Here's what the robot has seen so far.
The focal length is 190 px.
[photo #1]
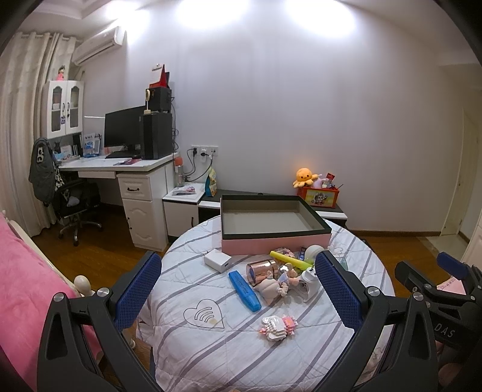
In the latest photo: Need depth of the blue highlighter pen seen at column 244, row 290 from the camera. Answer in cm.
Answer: 31 centimeters
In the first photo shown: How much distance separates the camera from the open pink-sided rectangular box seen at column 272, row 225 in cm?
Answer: 56 centimeters
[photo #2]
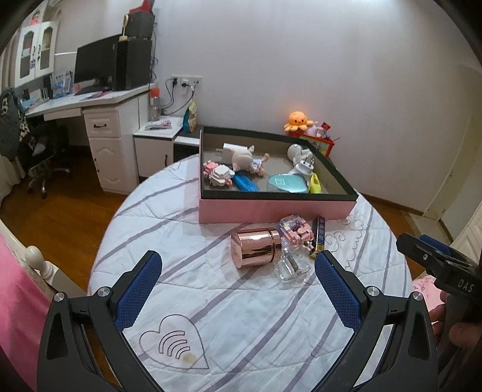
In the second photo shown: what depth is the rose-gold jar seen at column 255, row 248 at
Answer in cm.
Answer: 21 centimeters
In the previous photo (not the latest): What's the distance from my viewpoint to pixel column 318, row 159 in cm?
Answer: 152 centimeters
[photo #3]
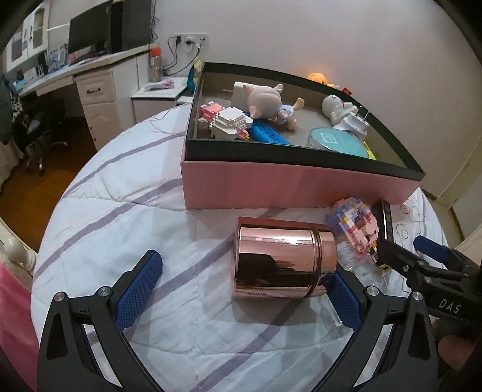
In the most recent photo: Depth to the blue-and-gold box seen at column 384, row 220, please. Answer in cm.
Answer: 14 centimeters
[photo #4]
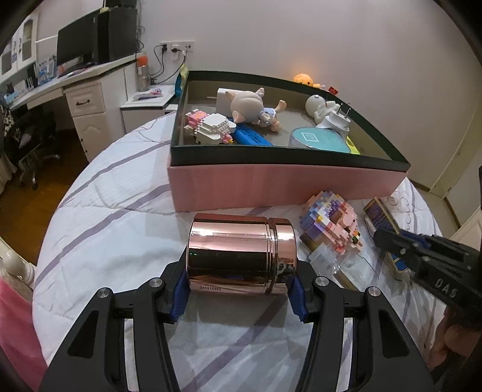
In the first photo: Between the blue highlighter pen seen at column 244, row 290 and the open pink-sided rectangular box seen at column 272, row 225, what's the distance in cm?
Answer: 28 centimeters
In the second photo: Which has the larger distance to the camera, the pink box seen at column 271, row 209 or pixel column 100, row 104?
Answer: Pixel column 100, row 104
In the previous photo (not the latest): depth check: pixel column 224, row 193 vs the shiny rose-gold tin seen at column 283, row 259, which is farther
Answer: Pixel column 224, row 193
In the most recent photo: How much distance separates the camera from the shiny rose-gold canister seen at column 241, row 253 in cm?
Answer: 9 centimeters
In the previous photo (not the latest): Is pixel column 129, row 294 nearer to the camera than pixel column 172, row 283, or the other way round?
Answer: Pixel column 129, row 294
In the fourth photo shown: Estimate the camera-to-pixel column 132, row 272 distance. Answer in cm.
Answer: 10 centimeters
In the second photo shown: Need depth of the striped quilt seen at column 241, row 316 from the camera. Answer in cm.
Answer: 17 centimeters
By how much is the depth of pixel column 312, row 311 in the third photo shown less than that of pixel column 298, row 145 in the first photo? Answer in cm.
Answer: 140 centimeters
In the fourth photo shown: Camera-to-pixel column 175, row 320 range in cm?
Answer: 6 centimeters
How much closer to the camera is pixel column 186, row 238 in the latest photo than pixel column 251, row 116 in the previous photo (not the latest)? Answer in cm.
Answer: 6 centimeters
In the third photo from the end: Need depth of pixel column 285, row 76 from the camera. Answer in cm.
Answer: 113 centimeters
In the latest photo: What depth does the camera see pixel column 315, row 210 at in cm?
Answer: 14 centimeters
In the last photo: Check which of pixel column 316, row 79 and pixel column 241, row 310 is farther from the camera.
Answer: Pixel column 316, row 79
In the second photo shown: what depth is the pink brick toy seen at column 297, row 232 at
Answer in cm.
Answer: 25 centimeters
